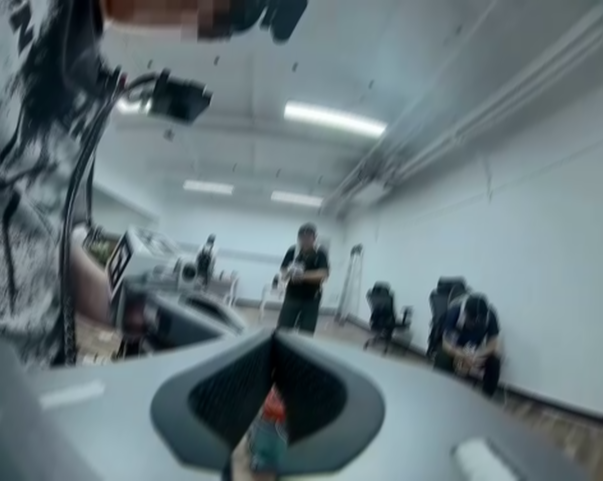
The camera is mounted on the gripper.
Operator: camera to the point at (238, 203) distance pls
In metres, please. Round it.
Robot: 5.7
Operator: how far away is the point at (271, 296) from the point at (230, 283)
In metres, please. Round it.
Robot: 1.4
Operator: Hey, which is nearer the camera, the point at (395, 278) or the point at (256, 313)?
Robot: point at (395, 278)
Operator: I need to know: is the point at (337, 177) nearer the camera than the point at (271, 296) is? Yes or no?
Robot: yes
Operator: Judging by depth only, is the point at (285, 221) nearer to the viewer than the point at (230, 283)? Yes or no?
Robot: no
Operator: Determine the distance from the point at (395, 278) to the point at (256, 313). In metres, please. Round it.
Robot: 3.4
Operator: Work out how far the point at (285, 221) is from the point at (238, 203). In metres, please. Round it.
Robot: 1.6
